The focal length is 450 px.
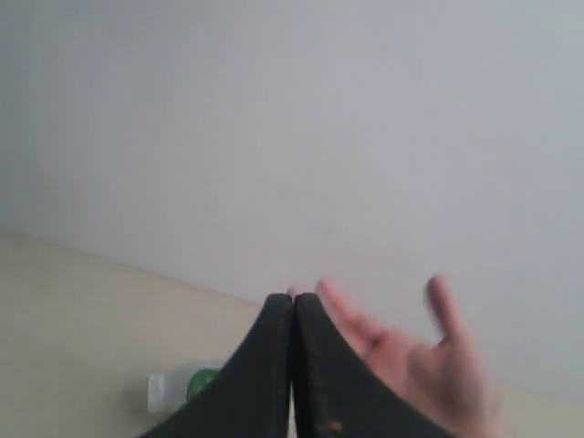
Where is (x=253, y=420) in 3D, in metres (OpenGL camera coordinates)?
(-0.005, -0.031, -0.064)

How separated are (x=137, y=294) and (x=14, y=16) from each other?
1.727 feet

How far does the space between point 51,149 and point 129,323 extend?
38.1cm

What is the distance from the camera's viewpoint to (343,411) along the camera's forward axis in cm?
6.7

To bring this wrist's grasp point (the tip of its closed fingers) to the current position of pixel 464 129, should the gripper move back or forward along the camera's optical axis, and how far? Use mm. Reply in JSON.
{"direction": "forward", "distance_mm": 490}

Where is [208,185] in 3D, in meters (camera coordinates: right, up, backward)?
(-0.141, 0.027, -0.774)

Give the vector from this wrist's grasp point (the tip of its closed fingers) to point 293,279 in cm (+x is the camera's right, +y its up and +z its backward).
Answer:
(0.5, -10.2, -65.1)

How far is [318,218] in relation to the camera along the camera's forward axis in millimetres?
724

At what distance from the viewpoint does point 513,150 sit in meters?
0.597

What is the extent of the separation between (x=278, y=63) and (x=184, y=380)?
45.0 centimetres

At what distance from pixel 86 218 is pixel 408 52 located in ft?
2.191

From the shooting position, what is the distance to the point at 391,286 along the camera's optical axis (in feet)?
2.346

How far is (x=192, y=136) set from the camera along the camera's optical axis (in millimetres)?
755

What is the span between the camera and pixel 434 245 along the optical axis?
2.207 ft

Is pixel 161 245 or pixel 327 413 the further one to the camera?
pixel 161 245

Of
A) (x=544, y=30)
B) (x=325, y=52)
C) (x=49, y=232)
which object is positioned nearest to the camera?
(x=544, y=30)

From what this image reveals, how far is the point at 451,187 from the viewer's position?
639mm

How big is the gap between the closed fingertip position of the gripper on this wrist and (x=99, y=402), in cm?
53.9

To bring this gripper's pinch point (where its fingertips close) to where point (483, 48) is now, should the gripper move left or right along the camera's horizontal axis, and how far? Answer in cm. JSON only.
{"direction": "right", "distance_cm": 24.5}

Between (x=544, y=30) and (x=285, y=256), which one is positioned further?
(x=285, y=256)

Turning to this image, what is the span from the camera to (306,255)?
75.0 cm

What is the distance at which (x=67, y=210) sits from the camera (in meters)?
0.897

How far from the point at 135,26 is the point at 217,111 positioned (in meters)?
0.187

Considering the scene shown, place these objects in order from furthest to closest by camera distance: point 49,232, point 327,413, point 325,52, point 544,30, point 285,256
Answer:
point 49,232
point 285,256
point 325,52
point 544,30
point 327,413

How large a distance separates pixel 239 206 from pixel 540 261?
460 mm

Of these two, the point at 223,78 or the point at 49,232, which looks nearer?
the point at 223,78

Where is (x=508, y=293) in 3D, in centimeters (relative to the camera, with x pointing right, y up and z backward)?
(31.5, -13.3, -65.4)
